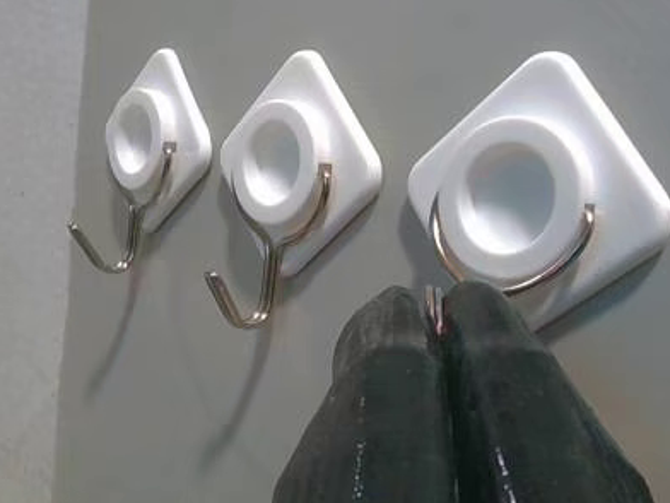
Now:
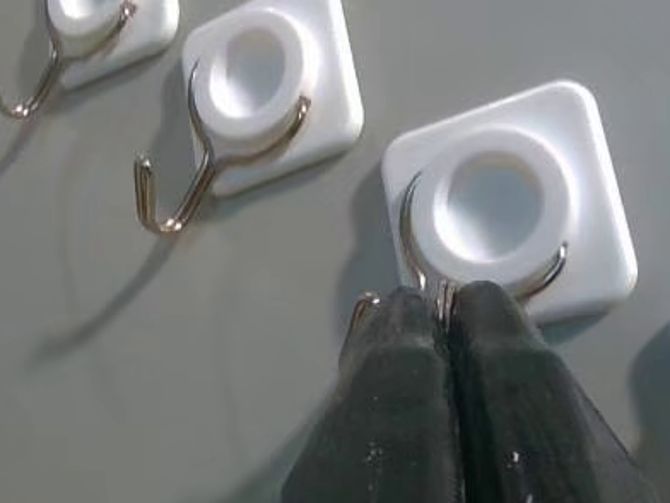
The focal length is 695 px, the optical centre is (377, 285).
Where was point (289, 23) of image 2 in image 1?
[290, 105]
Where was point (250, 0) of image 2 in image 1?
[256, 99]
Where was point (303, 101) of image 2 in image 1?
[323, 168]
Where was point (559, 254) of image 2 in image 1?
[586, 218]
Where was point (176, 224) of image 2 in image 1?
[262, 315]
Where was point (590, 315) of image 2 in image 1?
[644, 263]
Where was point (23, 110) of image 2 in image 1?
[122, 264]
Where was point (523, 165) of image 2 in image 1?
[526, 147]
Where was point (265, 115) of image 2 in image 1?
[298, 192]
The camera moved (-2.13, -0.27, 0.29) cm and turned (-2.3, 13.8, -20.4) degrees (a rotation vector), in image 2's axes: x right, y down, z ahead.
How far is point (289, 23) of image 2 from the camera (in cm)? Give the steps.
Same point in image 1: (290, 105)
Lens distortion: small
Without the rotation = (290, 105) rotated by (2.3, -13.8, 20.4) degrees = (193, 15)
Disparity in x = 193 − 289 = -96 px
Pixels from centre = 193 − 377 = -184 px
Depth = (focal length × move right − pixels from centre × move ahead) ÷ disparity = (695 × (-2.13) − (-184) × 0.29) ÷ (-96) = (-1480.35 − (-53.36)) ÷ (-96) = -1426.99 ÷ (-96) = 14.9 cm
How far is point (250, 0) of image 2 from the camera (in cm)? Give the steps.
Same point in image 1: (256, 99)
Lens distortion: small
Without the rotation = (256, 99) rotated by (2.3, -13.8, 20.4) degrees = (159, -7)
Disparity in x = 159 − 250 = -91 px
Pixels from centre = 159 − 377 = -218 px
Depth = (focal length × move right − pixels from centre × move ahead) ÷ disparity = (695 × (-2.13) − (-218) × 0.29) ÷ (-91) = (-1480.35 − (-63.22)) ÷ (-91) = -1417.13 ÷ (-91) = 15.6 cm
